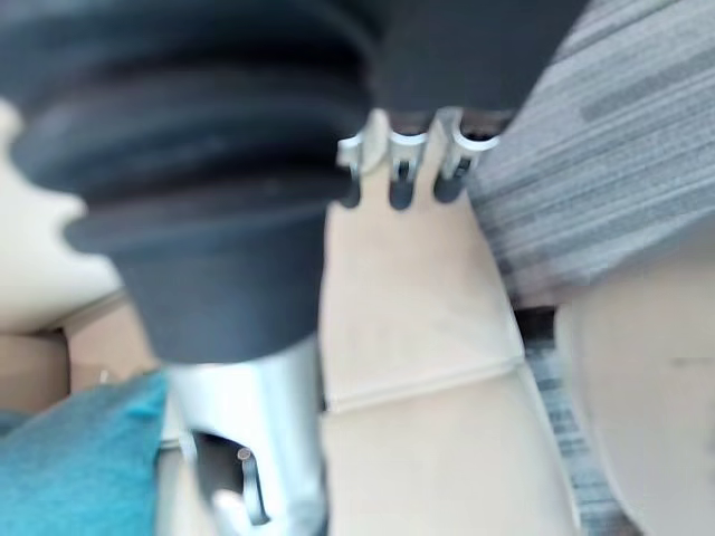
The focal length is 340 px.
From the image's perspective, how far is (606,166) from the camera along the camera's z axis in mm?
575

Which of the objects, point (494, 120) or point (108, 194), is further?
point (494, 120)

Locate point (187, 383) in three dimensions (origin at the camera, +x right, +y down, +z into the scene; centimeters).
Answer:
(-3.0, 1.9, 6.2)

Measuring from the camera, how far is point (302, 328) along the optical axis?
0.199 feet

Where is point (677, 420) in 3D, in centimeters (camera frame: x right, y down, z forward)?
(13.8, 5.9, 13.8)

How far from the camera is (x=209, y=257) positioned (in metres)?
0.049

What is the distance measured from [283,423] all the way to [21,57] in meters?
0.076

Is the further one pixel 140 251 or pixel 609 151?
pixel 609 151

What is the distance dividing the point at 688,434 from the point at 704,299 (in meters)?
0.055

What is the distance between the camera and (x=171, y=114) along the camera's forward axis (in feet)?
0.163

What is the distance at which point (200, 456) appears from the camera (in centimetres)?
6.8

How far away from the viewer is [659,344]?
0.152 metres

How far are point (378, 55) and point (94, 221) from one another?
0.050 metres

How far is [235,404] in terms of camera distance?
0.205ft

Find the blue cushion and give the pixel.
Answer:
[78,463]

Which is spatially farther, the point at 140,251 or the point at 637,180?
the point at 637,180

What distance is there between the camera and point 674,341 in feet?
0.481
